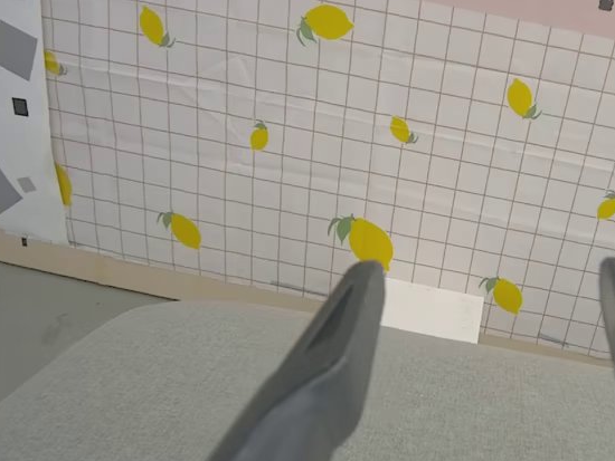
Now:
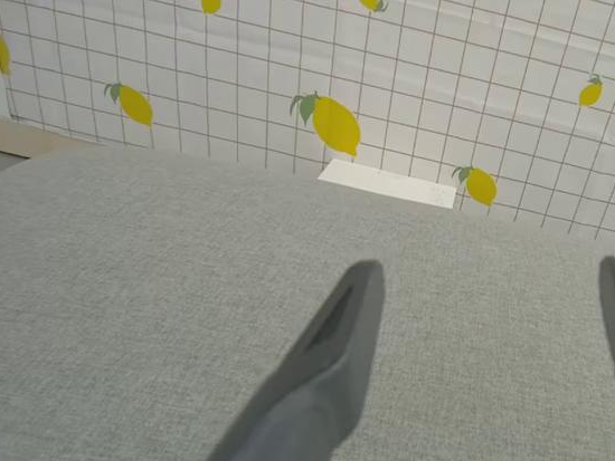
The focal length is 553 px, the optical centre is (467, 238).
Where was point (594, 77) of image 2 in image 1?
[610, 193]
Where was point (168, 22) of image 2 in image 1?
[218, 158]
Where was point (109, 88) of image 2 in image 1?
[161, 216]
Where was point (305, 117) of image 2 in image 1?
[342, 237]
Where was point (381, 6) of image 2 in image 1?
[413, 138]
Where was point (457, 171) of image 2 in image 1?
[484, 281]
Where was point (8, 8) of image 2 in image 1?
[73, 148]
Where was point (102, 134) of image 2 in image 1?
[153, 256]
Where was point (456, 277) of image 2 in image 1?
[504, 429]
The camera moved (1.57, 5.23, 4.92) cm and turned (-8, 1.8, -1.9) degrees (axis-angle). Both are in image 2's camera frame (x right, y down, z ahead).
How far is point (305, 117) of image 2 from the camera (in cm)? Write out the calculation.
Same point in image 1: (342, 237)
Lens distortion: small
With the camera's turn undone = (342, 237) rotated by (8, -1.8, 1.9) degrees = (324, 154)
Disparity in y = 154 - 117 = 37 px
Pixels from centre = 154 - 238 = -84 px
Depth = (focal length · move down - pixels from centre · move ahead) / disparity = (553 · 5.23 - (-84) · 4.92) / 37 = (2892.19 - (-413.28)) / 37 = 3305.47 / 37 = 89.3 cm
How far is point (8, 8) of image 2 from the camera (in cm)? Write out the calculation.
Same point in image 1: (73, 148)
Lens distortion: too large to triangulate
Depth by eye ≈ 81.8 cm
